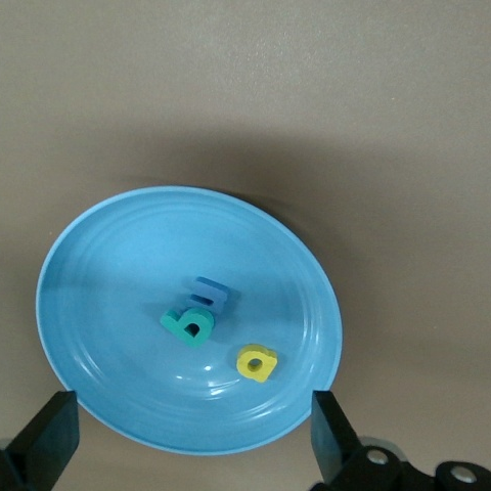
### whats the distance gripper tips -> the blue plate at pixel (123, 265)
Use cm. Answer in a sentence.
The separation between the fingertips and the blue plate at pixel (123, 265) measures 12.4 cm.

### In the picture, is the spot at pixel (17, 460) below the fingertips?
Yes.

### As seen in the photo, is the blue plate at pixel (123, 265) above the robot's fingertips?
Yes.

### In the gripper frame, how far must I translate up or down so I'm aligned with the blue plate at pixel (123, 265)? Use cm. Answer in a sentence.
In gripper coordinates, the vertical correction needed to align with the blue plate at pixel (123, 265) is 4.3 cm up.

